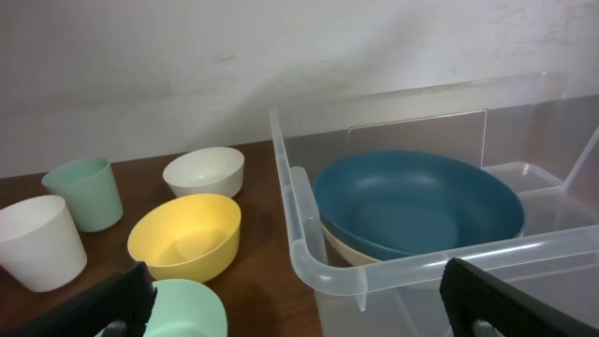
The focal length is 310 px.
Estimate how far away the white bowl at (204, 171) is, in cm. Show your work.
Physical span ~ 12.1 cm
Opposite edges: (163, 172), (242, 172)
Span in the image = 242 - 163 = 79 px
Depth = focal length * physical span / span in the image = 310 * 12.1 / 79 = 47.5 cm
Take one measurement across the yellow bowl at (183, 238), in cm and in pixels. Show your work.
Physical span ~ 11.4 cm
Opposite edges: (130, 234), (238, 239)
Span in the image = sqrt((238 - 130)**2 + (239 - 234)**2) = 108 px
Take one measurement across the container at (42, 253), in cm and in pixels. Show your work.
Physical span ~ 10.4 cm
Opposite edges: (21, 201), (53, 288)
Span in the image = sqrt((53 - 21)**2 + (288 - 201)**2) = 93 px
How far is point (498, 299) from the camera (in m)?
0.07
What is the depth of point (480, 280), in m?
0.08
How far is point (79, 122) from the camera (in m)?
0.57
